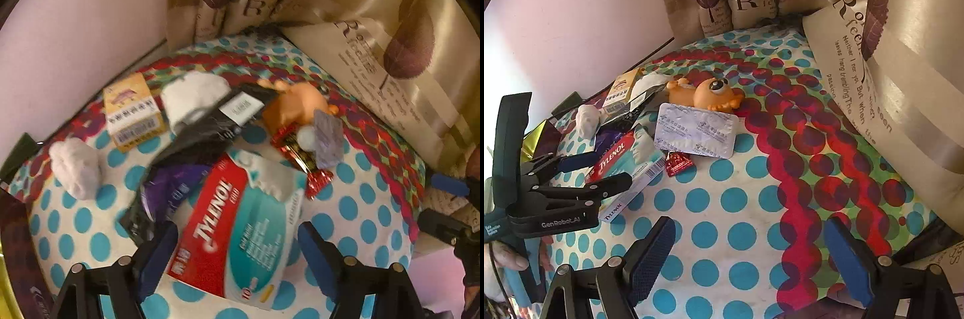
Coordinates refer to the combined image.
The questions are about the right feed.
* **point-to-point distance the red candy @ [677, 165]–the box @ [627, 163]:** 60 mm.
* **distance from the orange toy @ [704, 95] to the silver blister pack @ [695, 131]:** 40 mm.
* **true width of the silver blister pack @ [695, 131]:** 44 mm.
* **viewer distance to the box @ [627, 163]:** 192 mm.
